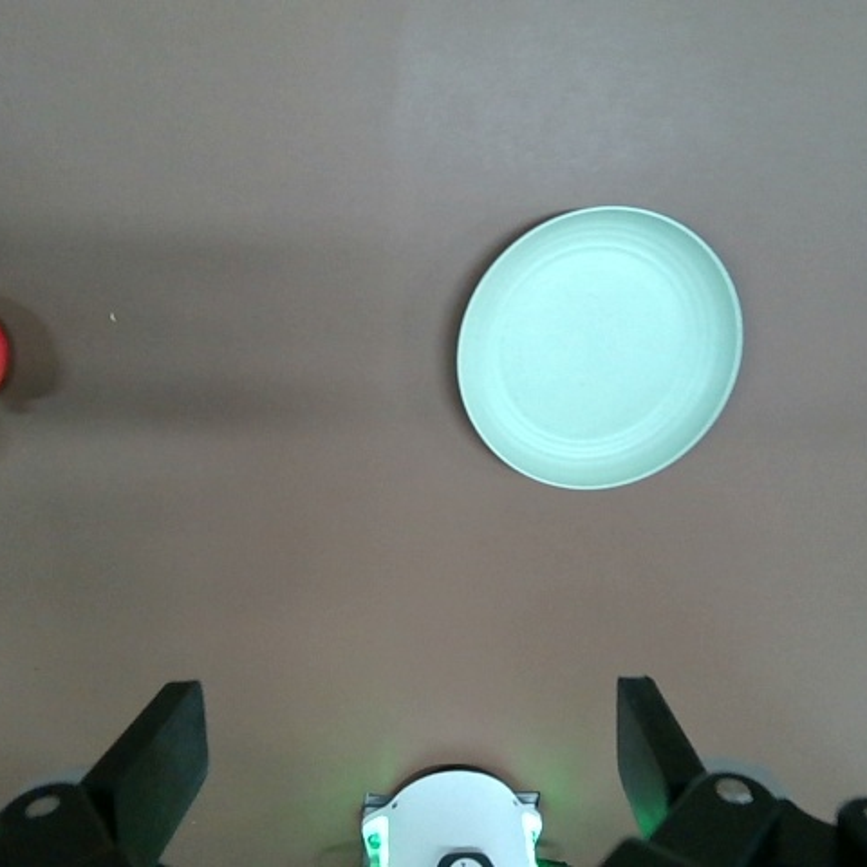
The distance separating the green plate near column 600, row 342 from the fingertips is 17.2 inches.
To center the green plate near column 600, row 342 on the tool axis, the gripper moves 5.1 inches right and 3.5 inches up.
